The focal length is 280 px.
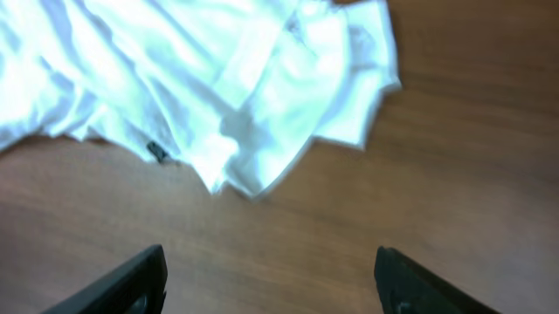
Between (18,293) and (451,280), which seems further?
(18,293)

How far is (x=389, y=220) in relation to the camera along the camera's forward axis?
0.184 metres

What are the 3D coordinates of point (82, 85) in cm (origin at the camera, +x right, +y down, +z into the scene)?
(-16.5, -6.0, 23.9)

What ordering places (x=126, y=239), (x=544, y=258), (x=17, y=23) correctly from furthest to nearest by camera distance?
(x=17, y=23) > (x=126, y=239) > (x=544, y=258)

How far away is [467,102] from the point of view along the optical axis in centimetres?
18.2

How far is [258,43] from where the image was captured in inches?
8.20

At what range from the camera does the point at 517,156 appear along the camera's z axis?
17.3 centimetres

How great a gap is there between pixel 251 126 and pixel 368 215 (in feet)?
0.336

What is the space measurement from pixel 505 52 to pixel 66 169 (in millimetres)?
343

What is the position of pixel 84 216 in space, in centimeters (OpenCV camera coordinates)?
(-15.9, 5.0, 23.2)

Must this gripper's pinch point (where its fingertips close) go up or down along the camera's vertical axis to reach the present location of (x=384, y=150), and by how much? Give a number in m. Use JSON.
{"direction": "up", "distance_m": 0.039}

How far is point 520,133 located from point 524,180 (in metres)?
0.029

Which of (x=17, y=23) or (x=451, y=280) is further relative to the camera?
(x=17, y=23)

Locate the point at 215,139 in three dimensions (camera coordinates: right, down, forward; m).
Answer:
(-0.043, -0.011, 0.200)

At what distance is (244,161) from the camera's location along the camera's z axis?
205 mm

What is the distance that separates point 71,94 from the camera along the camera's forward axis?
0.245 meters

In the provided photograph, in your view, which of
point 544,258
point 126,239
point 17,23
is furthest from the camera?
point 17,23

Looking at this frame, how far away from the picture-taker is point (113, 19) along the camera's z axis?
0.240 m

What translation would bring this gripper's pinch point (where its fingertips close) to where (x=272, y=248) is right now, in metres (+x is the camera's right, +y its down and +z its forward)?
(-0.003, 0.029, 0.102)

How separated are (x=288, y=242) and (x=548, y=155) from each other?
0.556ft

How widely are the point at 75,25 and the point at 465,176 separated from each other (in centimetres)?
33.0

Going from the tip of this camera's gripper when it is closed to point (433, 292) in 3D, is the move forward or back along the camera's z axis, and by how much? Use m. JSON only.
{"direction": "back", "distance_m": 0.031}

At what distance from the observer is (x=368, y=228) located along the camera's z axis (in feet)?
0.610

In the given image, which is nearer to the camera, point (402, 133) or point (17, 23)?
point (402, 133)

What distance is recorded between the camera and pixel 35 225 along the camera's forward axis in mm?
241

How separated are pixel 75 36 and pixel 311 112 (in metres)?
0.220

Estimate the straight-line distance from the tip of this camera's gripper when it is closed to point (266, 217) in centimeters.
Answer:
10.6
